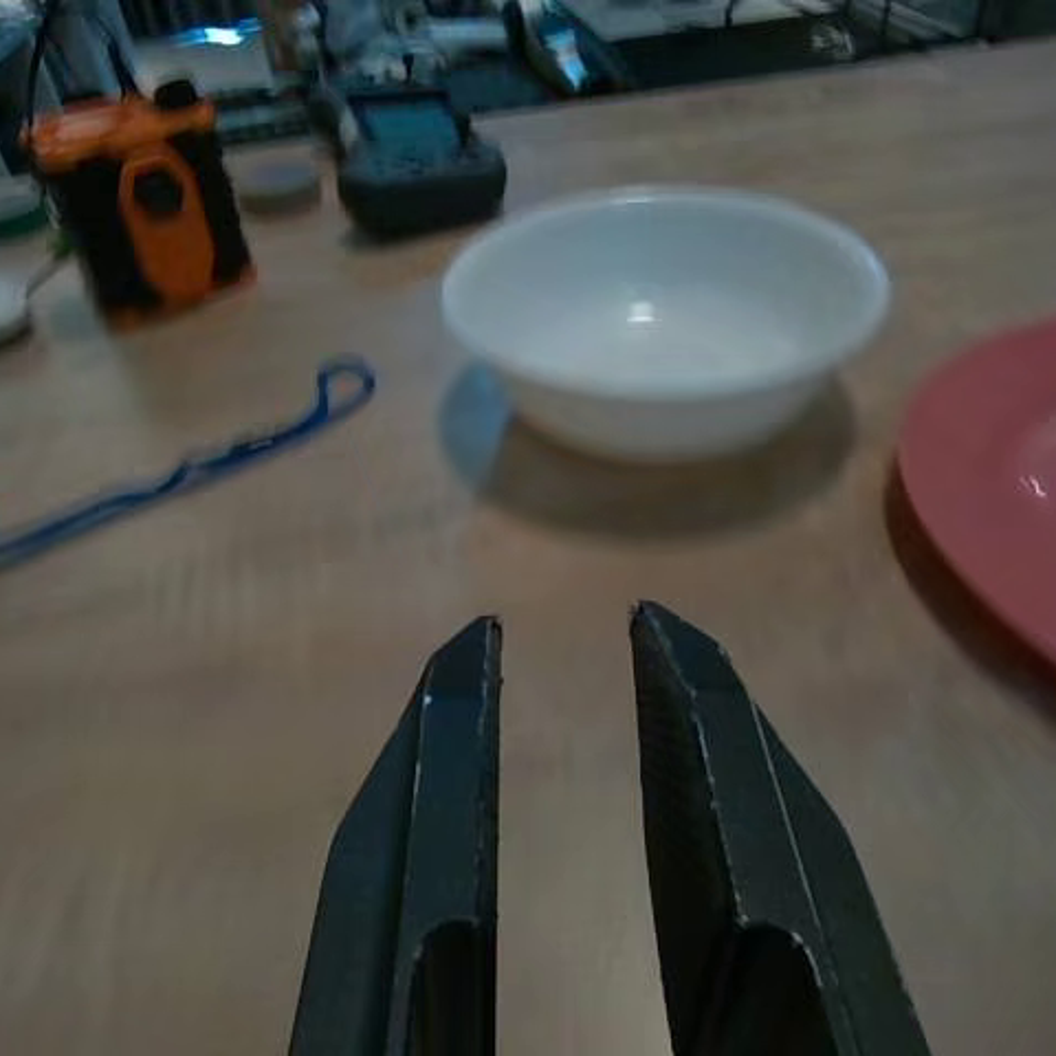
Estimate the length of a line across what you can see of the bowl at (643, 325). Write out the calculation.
Physical span ≈ 14.4 cm
Endpoints: (447, 325), (881, 325)
Apparent span = 881 − 447 = 434 px
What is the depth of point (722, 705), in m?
0.08
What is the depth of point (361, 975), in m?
0.06
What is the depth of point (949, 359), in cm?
33.0
